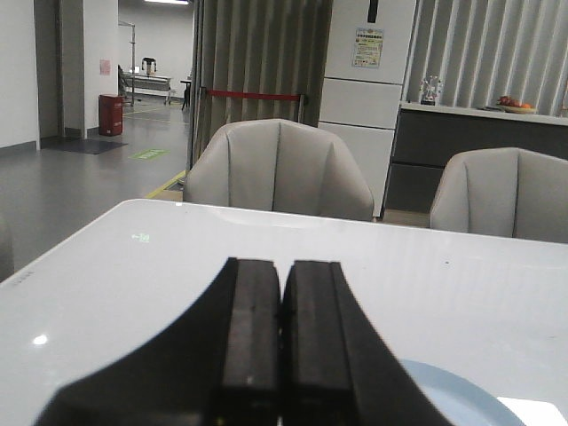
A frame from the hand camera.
distance camera point (305,199) Answer: I'd estimate 123cm.
Depth of point (265,179) from the viewer? Answer: Looks like 124cm.
How far off is point (283,211) from whoever took this picture? Answer: The camera is 125cm from point (283,211).
What's the camera depth reading for point (531,305)? Answer: Approximately 63cm.
What's the range from the camera to point (533,214)? Answer: About 112cm.
How far does the camera sit from point (543,162)? Answer: That's 113cm.
Please give distance of point (276,202) from point (283,211). Answer: Approximately 3cm.
Let me know the depth of point (276,202). Answer: 125cm.
